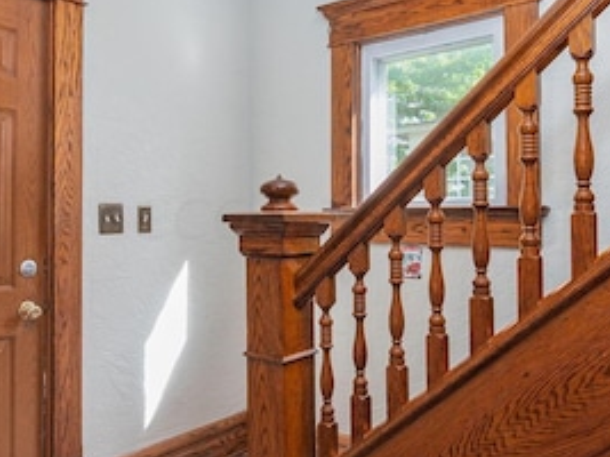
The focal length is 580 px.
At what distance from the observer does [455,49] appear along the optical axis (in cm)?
248

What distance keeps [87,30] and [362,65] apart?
1.20m

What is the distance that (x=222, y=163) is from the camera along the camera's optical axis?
2829 millimetres

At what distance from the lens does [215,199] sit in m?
2.79

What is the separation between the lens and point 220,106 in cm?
281

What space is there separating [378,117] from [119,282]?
1355 millimetres

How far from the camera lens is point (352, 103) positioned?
2.64 m

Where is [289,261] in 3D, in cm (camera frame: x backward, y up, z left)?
(-154, -9, 5)

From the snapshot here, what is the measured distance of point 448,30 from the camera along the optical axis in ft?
8.06

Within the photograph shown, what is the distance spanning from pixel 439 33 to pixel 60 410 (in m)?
2.13

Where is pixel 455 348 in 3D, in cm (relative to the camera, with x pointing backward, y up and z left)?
(-236, -48, -59)

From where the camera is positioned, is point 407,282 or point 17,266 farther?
point 407,282

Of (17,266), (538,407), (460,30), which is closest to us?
(538,407)

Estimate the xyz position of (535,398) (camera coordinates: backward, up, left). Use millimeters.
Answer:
(-1239, -352, -475)

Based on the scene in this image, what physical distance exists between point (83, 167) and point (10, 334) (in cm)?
66

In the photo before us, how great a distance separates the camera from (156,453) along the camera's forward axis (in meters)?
2.47

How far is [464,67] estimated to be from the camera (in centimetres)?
247

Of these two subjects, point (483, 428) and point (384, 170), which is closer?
point (483, 428)

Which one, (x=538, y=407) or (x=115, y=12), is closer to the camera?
(x=538, y=407)

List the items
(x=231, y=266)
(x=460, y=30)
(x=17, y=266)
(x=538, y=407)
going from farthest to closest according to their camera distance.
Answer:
(x=231, y=266) → (x=460, y=30) → (x=17, y=266) → (x=538, y=407)

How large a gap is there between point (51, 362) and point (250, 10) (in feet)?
6.41

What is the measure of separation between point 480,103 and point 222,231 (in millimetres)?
1745

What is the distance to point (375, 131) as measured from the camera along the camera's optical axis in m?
2.68
